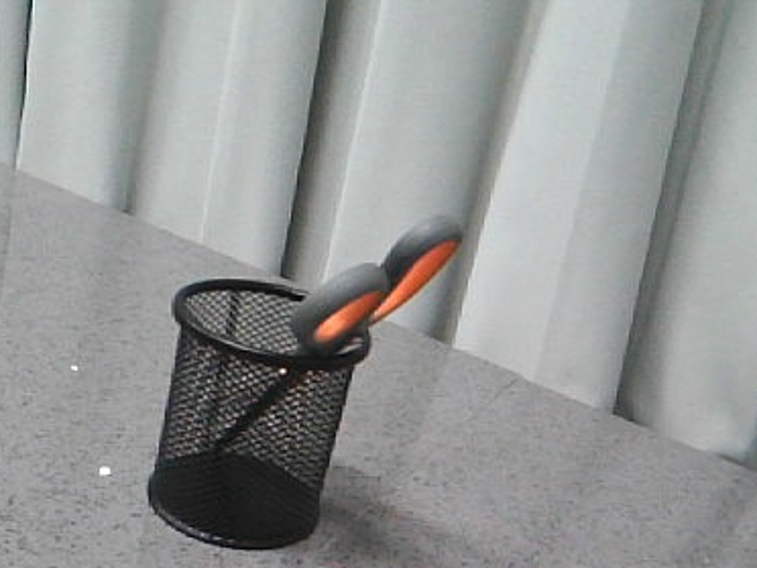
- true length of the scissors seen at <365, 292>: 7.7 cm
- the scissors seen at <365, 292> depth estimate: 37.5 cm
